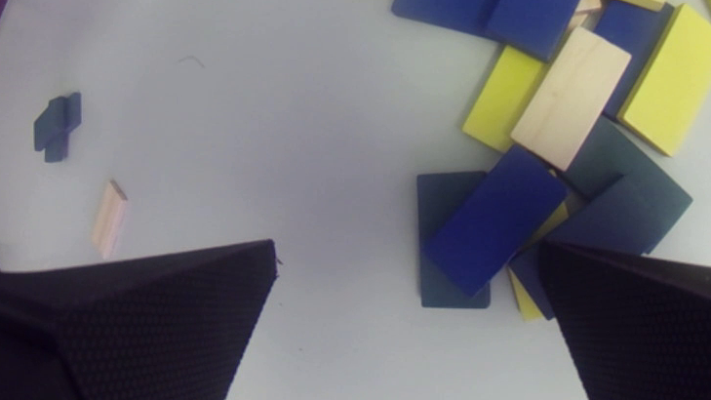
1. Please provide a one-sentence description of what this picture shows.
The picture shows flat rectangular blocks in blue, yellow, dark green and natural wood scattered and heaped on a pale surface, with two dark gripper fingers reaching in from the lower edges.
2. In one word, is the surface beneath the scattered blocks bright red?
No.
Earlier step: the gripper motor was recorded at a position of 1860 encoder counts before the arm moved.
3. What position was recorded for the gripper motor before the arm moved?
1860 encoder counts
4. how far away is the blue brick seen at (493, 218) from the camera in this shot
12.2 centimeters
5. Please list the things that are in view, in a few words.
Coloured rectangular blocks, gripper fingers, pale surface
